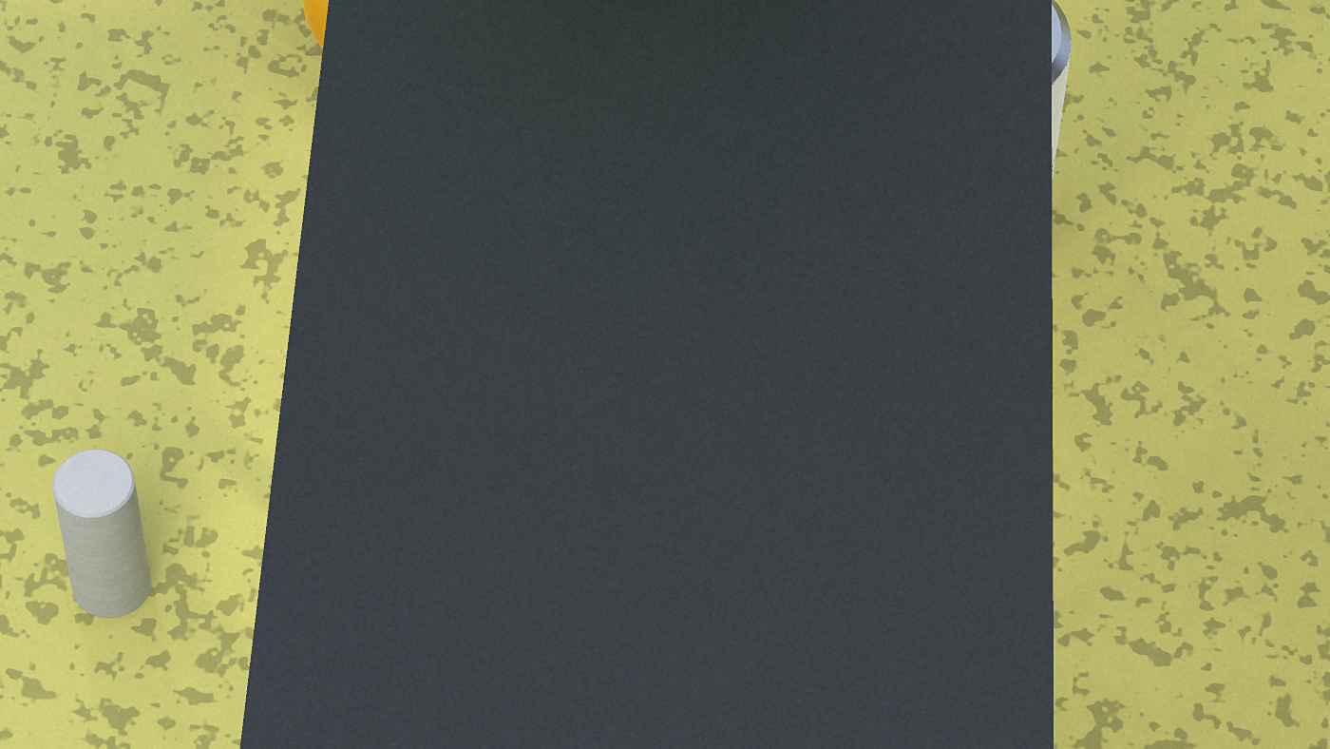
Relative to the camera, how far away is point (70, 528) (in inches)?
60.85

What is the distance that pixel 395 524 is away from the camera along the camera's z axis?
93.4 centimetres

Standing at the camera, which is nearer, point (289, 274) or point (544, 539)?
point (544, 539)

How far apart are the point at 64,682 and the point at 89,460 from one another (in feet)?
0.29

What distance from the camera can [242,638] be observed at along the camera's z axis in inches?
62.53

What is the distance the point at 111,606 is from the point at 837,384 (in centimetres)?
67.9

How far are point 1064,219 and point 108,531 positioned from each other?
16.02 inches

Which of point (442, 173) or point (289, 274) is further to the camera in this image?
point (289, 274)

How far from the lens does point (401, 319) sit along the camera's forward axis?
96.5 cm

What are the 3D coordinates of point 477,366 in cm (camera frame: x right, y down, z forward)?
(-4.2, -0.2, 95.8)

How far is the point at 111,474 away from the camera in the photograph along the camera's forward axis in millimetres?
1544

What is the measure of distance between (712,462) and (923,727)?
0.261 feet

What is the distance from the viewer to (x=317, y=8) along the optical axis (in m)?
1.70

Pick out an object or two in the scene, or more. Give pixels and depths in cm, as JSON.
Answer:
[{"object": "cylinder", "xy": [102, 532], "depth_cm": 154.3}]

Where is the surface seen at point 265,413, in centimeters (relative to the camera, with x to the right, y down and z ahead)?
(-15.2, 1.5, 164.4)

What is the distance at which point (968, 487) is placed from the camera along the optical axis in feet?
3.09

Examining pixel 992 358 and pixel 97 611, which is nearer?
pixel 992 358

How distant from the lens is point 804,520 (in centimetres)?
93.6
